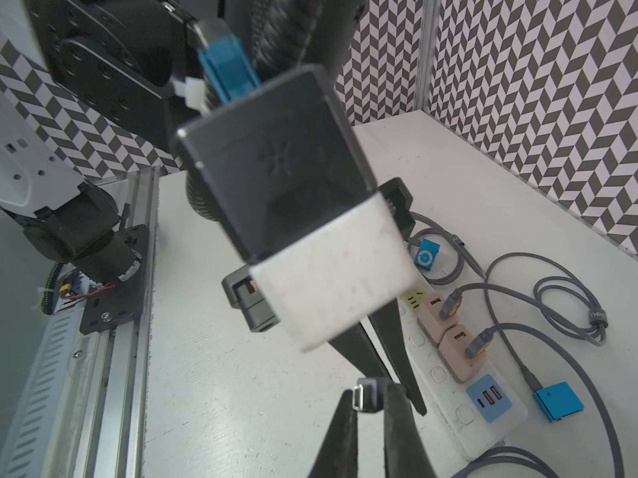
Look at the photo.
Q: Using depth, how far is point <46, 296> from point <581, 207>?
[A] 1804 mm
[B] 1254 mm
[C] 872 mm
A: C
Q: Would point <46, 296> be farther from the viewpoint than point <490, 70>?
[A] Yes
[B] No
A: B
Q: Out of point <576, 250> and point <391, 47>, which is closer in?
[A] point <391, 47>
[B] point <576, 250>
A: B
Q: Please report the distance between the lens and point <450, 204>.
[A] 780 mm
[B] 517 mm
[C] 1176 mm
[D] 343 mm
A: B
Q: Depth estimate for point <597, 456>, please.
[A] 127 mm
[B] 232 mm
A: B
Q: What's the length of the vector from point <597, 456> to point <490, 70>?
[A] 620 mm
[B] 2917 mm
[C] 286 mm
[D] 1345 mm
A: A
Q: In this image, is point <581, 207> over 1000 mm away from the camera?
[A] No
[B] Yes
A: A
